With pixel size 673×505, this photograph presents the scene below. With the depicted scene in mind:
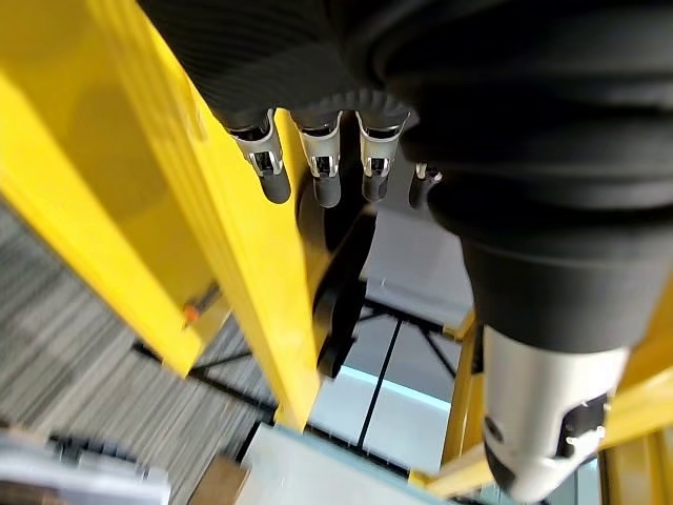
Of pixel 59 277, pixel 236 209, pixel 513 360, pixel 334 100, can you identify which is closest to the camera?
pixel 513 360

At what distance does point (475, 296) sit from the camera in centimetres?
6.7

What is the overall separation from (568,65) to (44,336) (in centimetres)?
120.4

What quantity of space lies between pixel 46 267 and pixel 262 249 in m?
0.846

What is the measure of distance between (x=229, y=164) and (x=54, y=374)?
42.80 inches

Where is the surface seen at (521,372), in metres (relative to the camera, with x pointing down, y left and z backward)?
(0.020, -0.034, -0.063)

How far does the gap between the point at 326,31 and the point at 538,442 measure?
9.5 cm

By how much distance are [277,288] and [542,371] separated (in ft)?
1.209

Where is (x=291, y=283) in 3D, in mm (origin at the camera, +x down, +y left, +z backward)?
(17, 71, -449)

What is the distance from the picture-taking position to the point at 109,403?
114.8cm

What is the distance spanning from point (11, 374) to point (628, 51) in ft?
4.031

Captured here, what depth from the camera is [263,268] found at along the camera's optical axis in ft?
1.165

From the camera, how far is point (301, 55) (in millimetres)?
76

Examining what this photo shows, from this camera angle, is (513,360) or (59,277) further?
(59,277)

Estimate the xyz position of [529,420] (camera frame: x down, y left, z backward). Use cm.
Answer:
(3.0, -3.7, -6.6)

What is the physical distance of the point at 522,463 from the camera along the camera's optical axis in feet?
0.234

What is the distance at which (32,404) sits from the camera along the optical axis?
905mm

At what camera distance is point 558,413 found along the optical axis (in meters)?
0.063

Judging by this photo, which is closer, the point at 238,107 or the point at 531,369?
the point at 531,369

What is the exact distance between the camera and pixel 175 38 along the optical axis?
0.076 meters

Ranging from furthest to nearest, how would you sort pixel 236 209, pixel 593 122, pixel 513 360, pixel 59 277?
pixel 59 277 → pixel 236 209 → pixel 513 360 → pixel 593 122

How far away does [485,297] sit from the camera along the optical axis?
0.207 ft

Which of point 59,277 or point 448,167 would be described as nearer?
point 448,167
